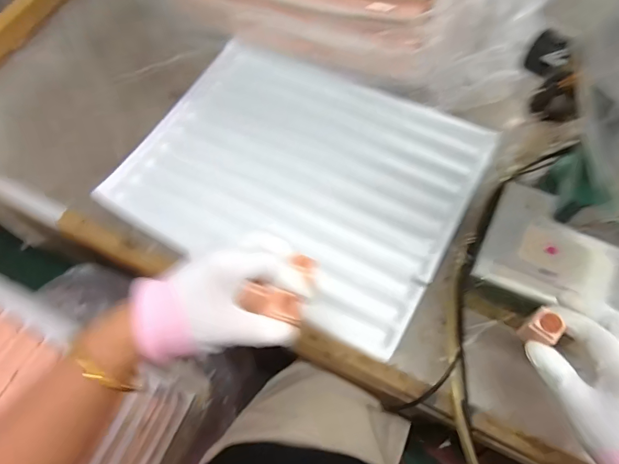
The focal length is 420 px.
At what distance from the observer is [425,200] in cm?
50.4

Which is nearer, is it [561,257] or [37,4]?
[561,257]

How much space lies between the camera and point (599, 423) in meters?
0.296

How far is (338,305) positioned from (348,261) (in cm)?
5.6

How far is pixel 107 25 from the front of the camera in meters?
0.646

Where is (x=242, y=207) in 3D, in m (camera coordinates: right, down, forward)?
(-0.084, -0.030, 0.519)

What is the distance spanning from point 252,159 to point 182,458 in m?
0.430

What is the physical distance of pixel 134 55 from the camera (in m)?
0.635

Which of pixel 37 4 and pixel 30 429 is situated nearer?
pixel 30 429

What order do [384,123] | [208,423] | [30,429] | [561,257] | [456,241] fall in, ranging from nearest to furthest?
[30,429]
[561,257]
[456,241]
[384,123]
[208,423]

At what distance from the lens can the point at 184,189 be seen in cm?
52.5

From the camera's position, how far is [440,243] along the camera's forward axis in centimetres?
46.9

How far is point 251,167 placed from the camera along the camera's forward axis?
542mm

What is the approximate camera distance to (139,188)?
51.5cm

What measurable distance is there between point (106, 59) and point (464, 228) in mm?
564

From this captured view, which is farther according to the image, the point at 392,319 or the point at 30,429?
the point at 392,319

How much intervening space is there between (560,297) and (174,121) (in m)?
0.490

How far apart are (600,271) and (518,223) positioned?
91mm

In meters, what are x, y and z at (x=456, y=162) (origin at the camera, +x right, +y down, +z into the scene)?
(0.180, -0.084, 0.515)

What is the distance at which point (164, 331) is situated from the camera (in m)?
0.271

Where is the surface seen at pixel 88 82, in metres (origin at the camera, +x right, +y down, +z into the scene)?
(-0.321, -0.216, 0.612)

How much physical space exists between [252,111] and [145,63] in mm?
206

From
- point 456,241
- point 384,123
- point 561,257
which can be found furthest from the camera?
point 384,123
